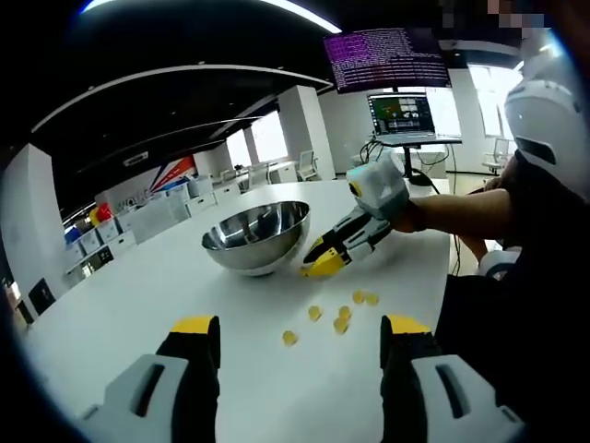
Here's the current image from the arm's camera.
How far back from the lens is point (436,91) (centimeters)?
238.6 cm
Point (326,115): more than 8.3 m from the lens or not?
No
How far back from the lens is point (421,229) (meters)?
0.278 m
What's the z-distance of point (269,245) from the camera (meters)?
0.256 m
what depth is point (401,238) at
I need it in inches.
13.2 in
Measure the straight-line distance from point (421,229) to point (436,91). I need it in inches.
161.9 in
